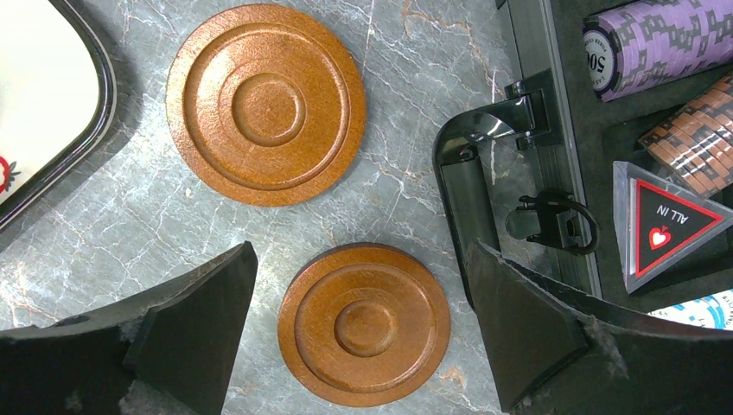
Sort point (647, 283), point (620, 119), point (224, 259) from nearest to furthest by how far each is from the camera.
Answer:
point (224, 259) < point (620, 119) < point (647, 283)

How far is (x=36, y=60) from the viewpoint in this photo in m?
0.202

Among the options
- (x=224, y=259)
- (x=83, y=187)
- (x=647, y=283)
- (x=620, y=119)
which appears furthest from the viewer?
(x=83, y=187)

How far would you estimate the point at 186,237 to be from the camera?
0.750 ft

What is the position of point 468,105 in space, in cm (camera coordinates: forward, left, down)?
(22.4, -6.2, -6.2)

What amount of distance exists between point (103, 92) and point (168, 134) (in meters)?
0.037

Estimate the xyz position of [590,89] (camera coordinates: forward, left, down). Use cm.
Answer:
(17.5, -10.7, -5.6)

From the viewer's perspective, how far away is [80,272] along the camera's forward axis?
0.751 feet

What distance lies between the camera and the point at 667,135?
170mm

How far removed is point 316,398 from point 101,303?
0.151 m

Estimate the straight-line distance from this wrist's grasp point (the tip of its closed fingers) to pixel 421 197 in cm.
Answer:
9.4

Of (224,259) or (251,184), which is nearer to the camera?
(224,259)

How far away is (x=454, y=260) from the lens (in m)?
0.241

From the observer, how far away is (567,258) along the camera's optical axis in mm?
209

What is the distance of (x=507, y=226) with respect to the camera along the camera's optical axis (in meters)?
0.214

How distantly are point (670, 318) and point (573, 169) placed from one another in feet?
0.354

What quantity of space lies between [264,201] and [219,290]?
0.364 ft

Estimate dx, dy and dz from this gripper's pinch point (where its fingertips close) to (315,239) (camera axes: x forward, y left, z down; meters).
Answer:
(0.084, 0.029, 0.002)

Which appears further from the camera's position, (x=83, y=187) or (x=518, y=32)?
(x=83, y=187)

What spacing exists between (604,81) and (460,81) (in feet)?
0.248

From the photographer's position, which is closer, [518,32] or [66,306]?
[518,32]

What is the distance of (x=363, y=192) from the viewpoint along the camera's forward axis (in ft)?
0.754

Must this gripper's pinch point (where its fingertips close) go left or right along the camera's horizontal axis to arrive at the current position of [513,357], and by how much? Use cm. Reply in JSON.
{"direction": "right", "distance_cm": 4.3}

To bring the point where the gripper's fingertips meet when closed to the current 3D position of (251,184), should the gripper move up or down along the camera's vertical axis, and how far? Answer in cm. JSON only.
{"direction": "up", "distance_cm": 3.1}

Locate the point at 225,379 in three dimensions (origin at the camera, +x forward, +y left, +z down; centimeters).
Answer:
(11.6, 4.3, 5.3)

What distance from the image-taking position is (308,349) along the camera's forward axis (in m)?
0.237

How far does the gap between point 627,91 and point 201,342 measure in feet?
0.655
